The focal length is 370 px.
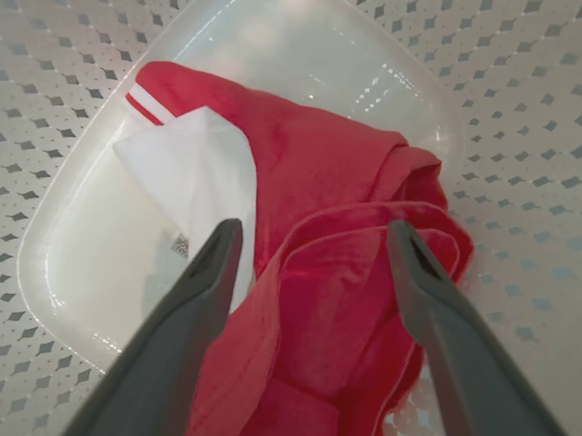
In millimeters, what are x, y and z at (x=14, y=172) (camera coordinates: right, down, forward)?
(-124, -20, 165)

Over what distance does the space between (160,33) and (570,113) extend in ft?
0.647

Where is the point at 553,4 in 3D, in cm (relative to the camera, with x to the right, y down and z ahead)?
(9.9, -8.1, 12.9)

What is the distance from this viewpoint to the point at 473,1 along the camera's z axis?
0.151m

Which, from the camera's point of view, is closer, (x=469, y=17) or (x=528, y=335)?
(x=528, y=335)

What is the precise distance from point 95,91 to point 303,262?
131 millimetres

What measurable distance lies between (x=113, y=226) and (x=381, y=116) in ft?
0.558

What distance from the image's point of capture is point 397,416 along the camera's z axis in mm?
162

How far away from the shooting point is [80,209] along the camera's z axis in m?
0.204

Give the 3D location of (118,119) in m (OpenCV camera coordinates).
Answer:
(-0.093, -0.053, 0.198)

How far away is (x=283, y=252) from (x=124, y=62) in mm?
126

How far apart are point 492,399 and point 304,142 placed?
0.420 ft

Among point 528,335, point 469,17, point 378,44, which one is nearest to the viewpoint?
point 528,335

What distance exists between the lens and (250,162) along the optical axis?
6.55 inches

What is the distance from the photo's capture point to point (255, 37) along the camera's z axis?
8.27 inches

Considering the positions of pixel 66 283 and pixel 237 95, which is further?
pixel 66 283

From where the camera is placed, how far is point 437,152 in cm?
22.2

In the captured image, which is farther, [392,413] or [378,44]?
[378,44]

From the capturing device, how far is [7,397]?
158 mm

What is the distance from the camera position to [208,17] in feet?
0.660

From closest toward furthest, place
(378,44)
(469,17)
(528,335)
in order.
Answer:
1. (528,335)
2. (469,17)
3. (378,44)

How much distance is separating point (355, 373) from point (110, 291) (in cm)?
14.5

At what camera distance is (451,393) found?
66mm
